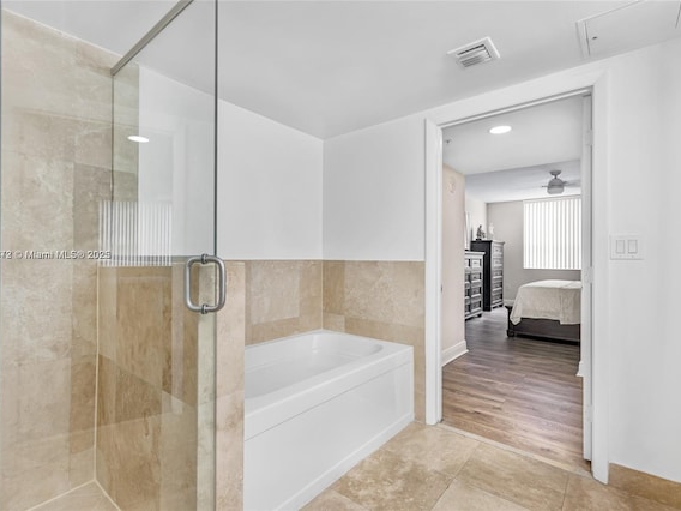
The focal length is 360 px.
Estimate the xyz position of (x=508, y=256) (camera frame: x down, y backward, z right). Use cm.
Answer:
(1, -801, 373)

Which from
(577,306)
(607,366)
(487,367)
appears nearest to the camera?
(607,366)

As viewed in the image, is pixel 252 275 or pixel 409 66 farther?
pixel 252 275

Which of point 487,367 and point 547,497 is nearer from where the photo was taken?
point 547,497

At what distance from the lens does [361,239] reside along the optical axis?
116 inches

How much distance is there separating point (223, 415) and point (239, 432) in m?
0.12

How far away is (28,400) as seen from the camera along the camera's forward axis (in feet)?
5.29

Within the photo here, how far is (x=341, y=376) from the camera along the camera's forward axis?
6.40 feet

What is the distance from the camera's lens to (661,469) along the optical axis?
5.69ft

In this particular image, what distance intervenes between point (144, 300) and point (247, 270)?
1173 mm

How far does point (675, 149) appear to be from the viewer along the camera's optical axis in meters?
1.71

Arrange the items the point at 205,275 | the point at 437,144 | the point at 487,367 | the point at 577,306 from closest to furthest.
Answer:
the point at 205,275
the point at 437,144
the point at 487,367
the point at 577,306

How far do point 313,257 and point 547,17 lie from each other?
7.25 ft

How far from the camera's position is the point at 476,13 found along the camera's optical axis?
1550 mm

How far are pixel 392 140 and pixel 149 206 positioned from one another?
185 cm

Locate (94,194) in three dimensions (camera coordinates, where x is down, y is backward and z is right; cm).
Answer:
(-30, -182, -124)

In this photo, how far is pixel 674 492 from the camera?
1.69 m

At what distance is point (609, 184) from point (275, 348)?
2.32m

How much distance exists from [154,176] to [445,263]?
315 centimetres

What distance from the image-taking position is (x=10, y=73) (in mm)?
1464

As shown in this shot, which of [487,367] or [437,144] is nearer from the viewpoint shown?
[437,144]

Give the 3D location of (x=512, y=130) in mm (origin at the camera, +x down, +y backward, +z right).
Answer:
(-1062, -3064, 1460)

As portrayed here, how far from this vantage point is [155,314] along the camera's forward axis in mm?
1382
